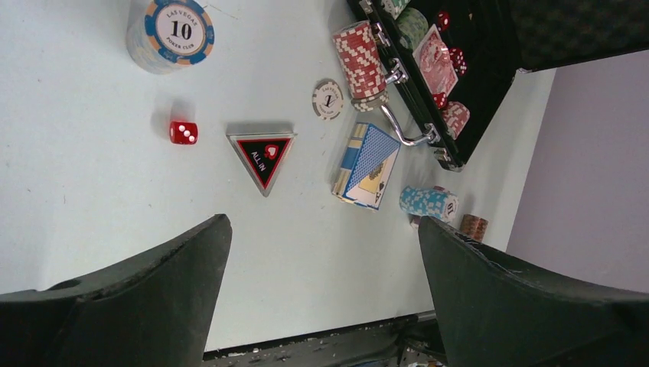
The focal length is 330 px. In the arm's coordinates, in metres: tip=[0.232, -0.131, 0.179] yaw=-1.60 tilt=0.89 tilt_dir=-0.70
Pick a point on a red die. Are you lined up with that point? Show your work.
Red die: at (183, 130)
Spot straight below the gripper: (199, 169)
Error right in the picture ≈ -0.015 m
Error up in the picture ≈ 0.035 m
Picture right, in the arm's axes = (cos(yaw), sin(yaw)) = (cos(-1.60), sin(-1.60)) = (-0.029, -1.000)
Picture up, in the arm's axes = (-sin(yaw), cos(yaw)) = (1.000, -0.029)
Move = error right × picture right + error up × picture up = -0.015 × (-0.029, -1.000) + 0.035 × (1.000, -0.029) = (0.035, 0.014) m
New position = tip + move = (0.232, -0.131) + (0.035, 0.014) = (0.267, -0.117) m
Distance to move = √(0.035² + 0.014²) = 0.038 m
Lined up (within 0.02 m)? 0.038 ≥ 0.02, so no
